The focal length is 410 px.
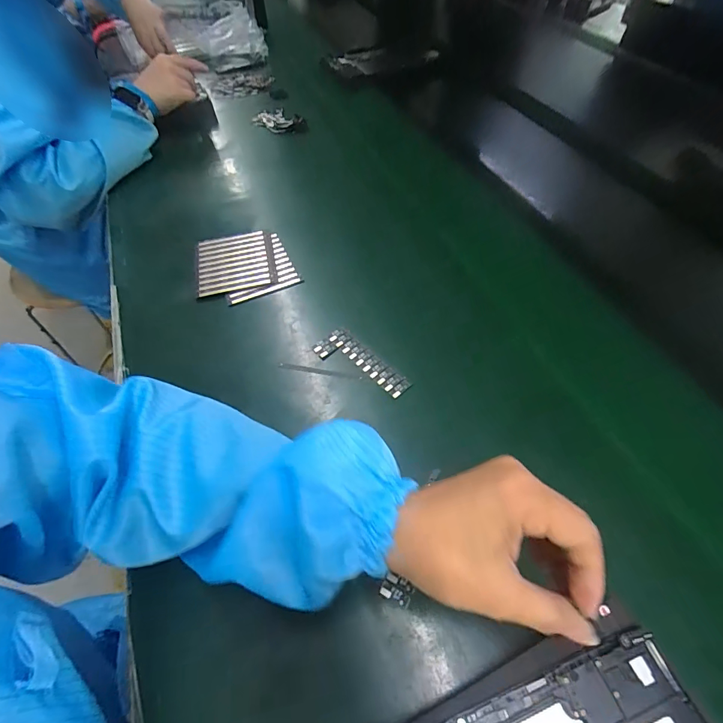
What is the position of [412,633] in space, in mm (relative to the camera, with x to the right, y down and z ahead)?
(33, 179, 268)

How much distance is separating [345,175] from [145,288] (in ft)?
1.84

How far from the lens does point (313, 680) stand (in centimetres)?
26.4

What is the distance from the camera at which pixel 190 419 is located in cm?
27.0

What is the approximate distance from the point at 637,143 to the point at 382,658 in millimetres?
1179

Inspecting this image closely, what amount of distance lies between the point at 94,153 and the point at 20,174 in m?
0.09

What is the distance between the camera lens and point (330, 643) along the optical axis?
27.3 cm

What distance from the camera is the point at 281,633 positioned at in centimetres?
27.8

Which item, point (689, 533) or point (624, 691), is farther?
point (689, 533)

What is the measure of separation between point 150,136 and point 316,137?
307 millimetres

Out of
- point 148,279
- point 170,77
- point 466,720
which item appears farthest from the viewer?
point 170,77

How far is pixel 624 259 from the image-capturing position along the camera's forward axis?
27.60 inches

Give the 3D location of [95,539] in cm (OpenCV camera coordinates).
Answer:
(-15.8, 10.6, 24.2)

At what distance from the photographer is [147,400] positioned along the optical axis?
0.27 m

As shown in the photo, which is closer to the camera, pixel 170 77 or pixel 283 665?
pixel 283 665

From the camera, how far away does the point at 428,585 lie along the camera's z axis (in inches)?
8.01

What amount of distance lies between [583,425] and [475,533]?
210 mm

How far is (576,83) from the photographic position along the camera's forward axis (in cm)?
129.5

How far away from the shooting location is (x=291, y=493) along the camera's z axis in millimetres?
217

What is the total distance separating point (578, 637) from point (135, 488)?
254 mm

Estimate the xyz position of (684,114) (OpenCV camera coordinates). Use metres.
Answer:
(0.707, -0.540, 0.893)

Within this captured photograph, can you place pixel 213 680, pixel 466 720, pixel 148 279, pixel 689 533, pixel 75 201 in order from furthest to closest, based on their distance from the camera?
pixel 75 201, pixel 148 279, pixel 689 533, pixel 213 680, pixel 466 720

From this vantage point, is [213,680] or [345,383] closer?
[213,680]
